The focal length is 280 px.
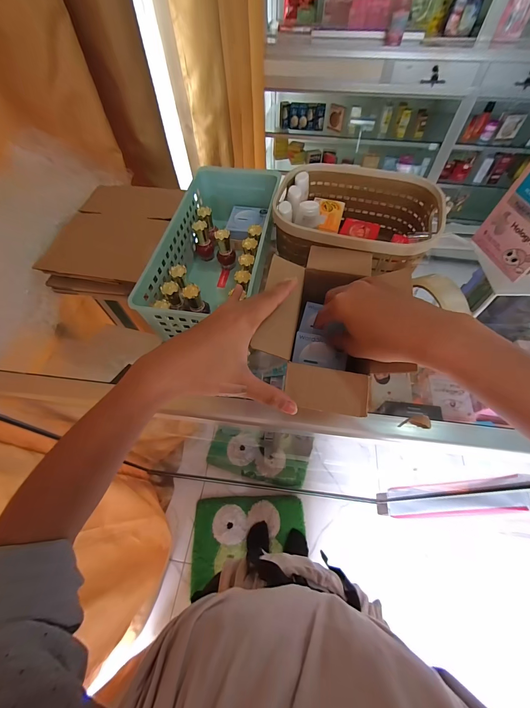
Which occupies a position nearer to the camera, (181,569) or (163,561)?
(163,561)

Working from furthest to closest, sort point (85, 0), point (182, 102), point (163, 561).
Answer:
point (163, 561) → point (182, 102) → point (85, 0)

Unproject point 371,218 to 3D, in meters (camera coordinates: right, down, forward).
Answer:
(0.177, -0.224, 0.457)

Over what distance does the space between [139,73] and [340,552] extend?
5.102 ft

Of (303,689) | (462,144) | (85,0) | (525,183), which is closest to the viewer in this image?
(303,689)

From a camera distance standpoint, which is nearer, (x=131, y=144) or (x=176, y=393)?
(x=176, y=393)

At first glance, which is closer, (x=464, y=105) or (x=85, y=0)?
(x=85, y=0)

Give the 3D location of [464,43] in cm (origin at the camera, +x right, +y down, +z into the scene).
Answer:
(85.4, -133.0, 118.4)

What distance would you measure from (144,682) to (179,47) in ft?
3.697

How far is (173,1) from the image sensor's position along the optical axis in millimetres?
639

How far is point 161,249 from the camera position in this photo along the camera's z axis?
36.2cm

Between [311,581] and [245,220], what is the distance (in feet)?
1.766

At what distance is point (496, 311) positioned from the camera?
0.601 meters

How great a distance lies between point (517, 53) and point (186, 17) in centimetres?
130.7

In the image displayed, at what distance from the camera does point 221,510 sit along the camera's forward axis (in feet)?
3.821

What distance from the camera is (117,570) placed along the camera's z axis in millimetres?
745

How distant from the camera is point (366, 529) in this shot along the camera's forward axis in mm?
1148

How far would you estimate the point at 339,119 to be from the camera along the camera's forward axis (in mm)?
1369

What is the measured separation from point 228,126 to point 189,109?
0.120 metres

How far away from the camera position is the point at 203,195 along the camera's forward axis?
464 mm

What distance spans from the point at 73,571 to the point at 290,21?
1980 mm

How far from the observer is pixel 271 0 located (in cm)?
124.8

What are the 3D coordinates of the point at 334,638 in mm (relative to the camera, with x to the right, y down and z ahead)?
(55, 226, 219)
